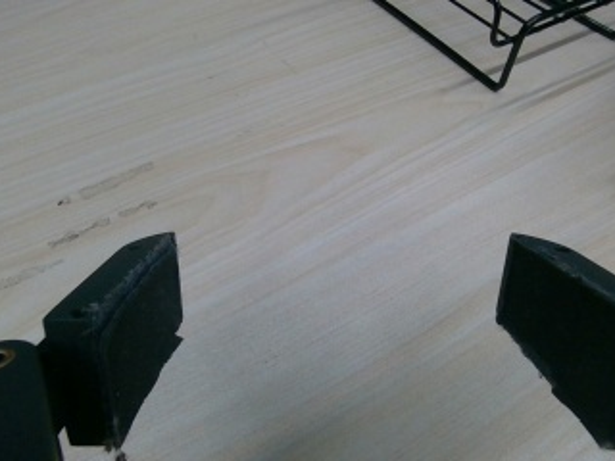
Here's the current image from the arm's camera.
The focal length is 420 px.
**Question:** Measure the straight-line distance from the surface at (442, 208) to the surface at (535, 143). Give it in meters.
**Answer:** ~0.072 m

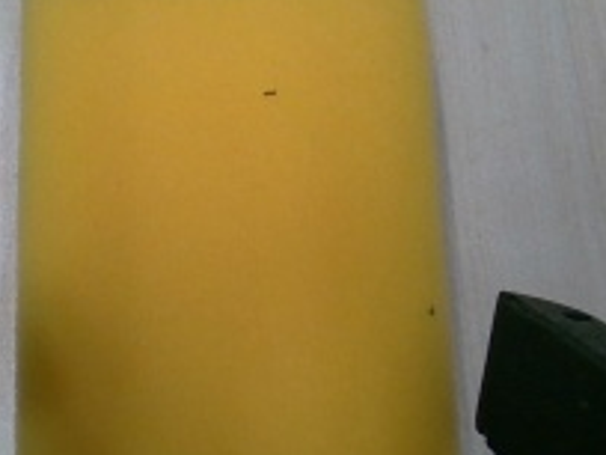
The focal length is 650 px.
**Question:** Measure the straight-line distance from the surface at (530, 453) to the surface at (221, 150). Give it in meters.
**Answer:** ~0.063 m

